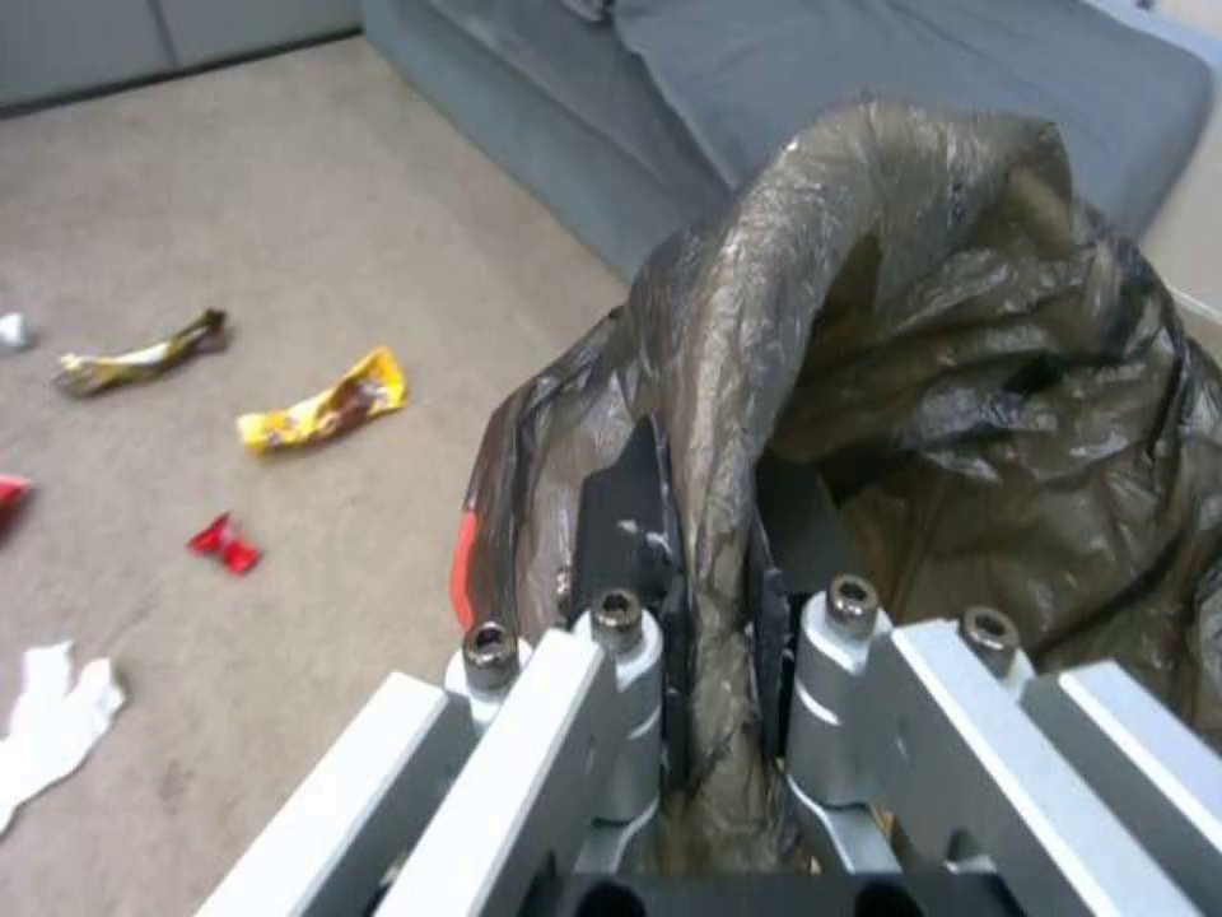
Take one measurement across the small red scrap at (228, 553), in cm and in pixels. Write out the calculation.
Physical size ~ 6.3 cm
Edges: (206, 528), (245, 573)
Size in the image = sqrt((245 - 206)**2 + (573 - 528)**2) = 60 px
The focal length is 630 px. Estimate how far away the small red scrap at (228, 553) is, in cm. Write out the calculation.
Distance = focal length * physical size / size in the image = 630 * 6.3 / 60 = 66.2 cm
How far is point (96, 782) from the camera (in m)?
0.534
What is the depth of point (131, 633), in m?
0.613
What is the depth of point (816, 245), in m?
0.128
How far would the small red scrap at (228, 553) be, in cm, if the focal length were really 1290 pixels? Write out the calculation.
Distance = focal length * physical size / size in the image = 1290 * 6.3 / 60 = 135.4 cm
